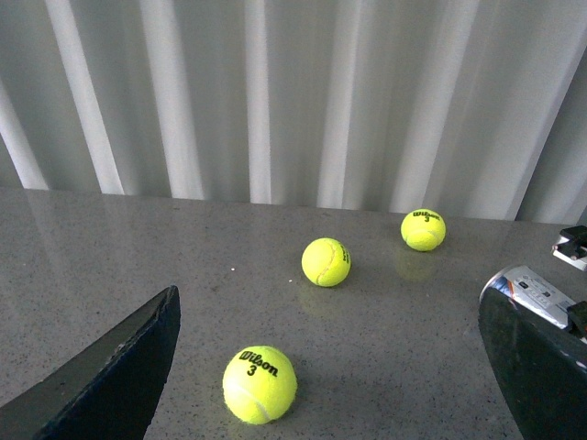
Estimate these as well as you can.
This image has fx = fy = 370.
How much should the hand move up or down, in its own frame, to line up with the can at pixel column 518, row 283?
down 16.5 cm
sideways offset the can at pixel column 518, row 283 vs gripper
right 21.9 cm
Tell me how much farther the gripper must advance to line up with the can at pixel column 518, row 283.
21.0 cm
